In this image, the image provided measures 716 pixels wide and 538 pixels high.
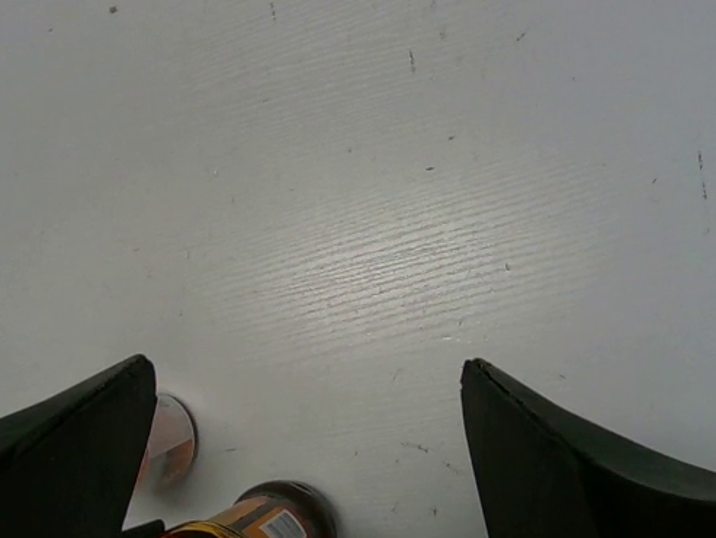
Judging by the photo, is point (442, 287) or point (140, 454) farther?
point (442, 287)

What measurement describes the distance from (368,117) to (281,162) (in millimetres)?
61

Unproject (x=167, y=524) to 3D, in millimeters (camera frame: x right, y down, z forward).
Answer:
(-121, 162, 345)

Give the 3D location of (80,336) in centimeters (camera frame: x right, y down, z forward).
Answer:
(-19.2, 4.6, 38.1)

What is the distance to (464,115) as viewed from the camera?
34.3 centimetres

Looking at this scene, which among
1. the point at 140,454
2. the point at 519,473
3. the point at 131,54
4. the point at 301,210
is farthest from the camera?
the point at 131,54

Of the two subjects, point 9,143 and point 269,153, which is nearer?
point 269,153

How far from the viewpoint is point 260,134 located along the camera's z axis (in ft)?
1.221

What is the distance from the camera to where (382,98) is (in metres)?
0.357

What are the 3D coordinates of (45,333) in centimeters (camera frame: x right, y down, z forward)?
(-22.1, 4.5, 38.8)

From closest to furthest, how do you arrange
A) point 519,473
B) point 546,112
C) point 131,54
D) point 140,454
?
point 519,473 < point 140,454 < point 546,112 < point 131,54

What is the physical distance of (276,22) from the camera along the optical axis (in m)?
0.382

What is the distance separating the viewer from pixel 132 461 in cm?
12.7

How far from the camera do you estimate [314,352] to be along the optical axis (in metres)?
0.341

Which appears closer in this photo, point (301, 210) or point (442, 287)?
point (442, 287)

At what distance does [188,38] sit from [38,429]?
1.199ft

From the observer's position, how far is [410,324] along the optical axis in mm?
330

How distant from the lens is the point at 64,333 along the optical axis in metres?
0.384

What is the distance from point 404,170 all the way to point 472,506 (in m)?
0.196

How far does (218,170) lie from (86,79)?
0.135 metres

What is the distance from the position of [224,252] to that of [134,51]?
0.167 meters

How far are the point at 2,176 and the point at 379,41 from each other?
296 mm

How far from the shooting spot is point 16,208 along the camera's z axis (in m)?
0.411
